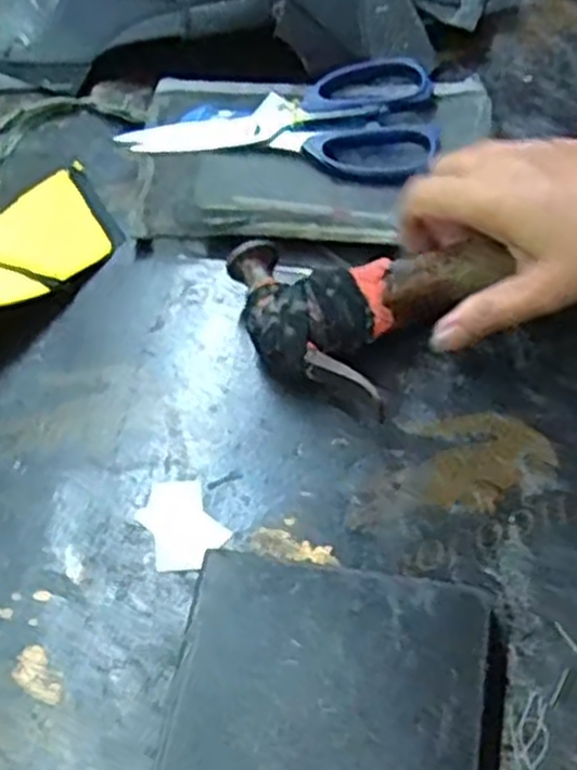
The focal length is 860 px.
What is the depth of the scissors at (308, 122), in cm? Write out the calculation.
Edge pixels: (116, 139), (439, 139)
True size parallel to the image plane ≈ 19.6 cm
Size in the image = 439 − 116 = 323 px
Depth = focal length × true size / size in the image = 860 × 19.6 / 323 = 52.2 cm
